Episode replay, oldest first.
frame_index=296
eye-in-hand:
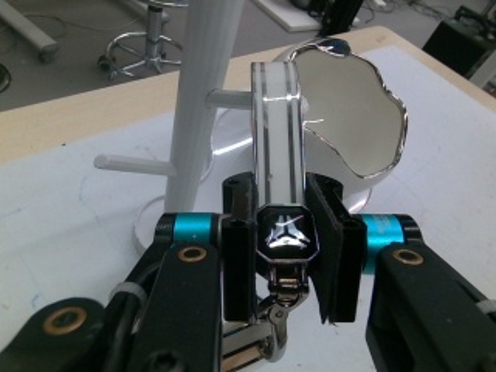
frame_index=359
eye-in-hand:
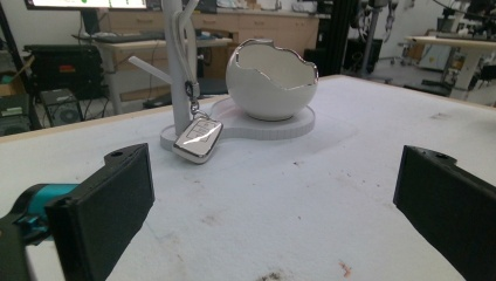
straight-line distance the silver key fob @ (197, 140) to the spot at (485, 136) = 449 millimetres.
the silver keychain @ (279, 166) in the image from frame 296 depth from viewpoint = 105 millimetres.
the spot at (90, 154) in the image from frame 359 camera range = 288 millimetres.
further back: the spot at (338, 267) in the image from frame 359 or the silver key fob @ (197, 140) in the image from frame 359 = The silver key fob @ (197, 140) in the image from frame 359.
